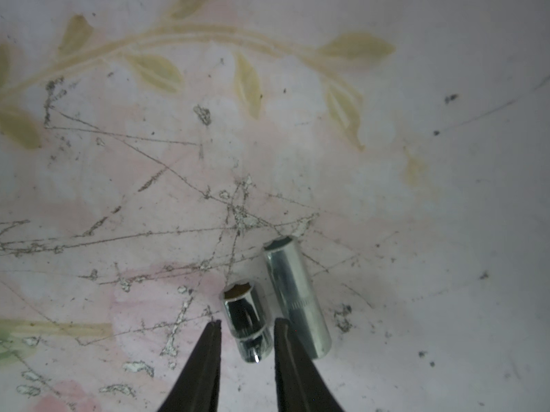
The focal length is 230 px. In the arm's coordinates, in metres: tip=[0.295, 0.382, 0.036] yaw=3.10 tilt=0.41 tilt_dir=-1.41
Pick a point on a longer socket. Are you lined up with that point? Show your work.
Longer socket: pixel (297, 299)
Where the gripper would land: (247, 326)
Error right in the image ≈ 0.021 m
Error up in the image ≈ 0.012 m
Image right, in the arm's axes = (cos(yaw), sin(yaw)) = (cos(3.10), sin(3.10)) = (-0.999, 0.042)
Image up, in the arm's axes = (-sin(yaw), cos(yaw)) = (-0.042, -0.999)
Move = error right × image right + error up × image up = 0.021 × (-0.999, 0.042) + 0.012 × (-0.042, -0.999) = (-0.021, -0.011) m
Goal = tip + move = (0.295, 0.382) + (-0.021, -0.011) = (0.274, 0.371) m
Distance to move = √((-0.021)² + (-0.011)²) = 0.024 m
Lined up (within 0.02 m)? 0.024 ≥ 0.02, so no
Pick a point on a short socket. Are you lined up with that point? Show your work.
Short socket: pixel (245, 321)
Where the gripper would land: (247, 326)
Error right in the image ≈ -0.001 m
Error up in the image ≈ 0.002 m
Image right, in the arm's axes = (cos(yaw), sin(yaw)) = (cos(3.10), sin(3.10)) = (-0.999, 0.042)
Image up, in the arm's axes = (-sin(yaw), cos(yaw)) = (-0.042, -0.999)
Move = error right × image right + error up × image up = -0.001 × (-0.999, 0.042) + 0.002 × (-0.042, -0.999) = (0.001, -0.002) m
Goal = tip + move = (0.295, 0.382) + (0.001, -0.002) = (0.296, 0.380) m
Distance to move = √(0.001² + (-0.002)²) = 0.002 m
Lined up (within 0.02 m)? 0.002 < 0.02, so yes
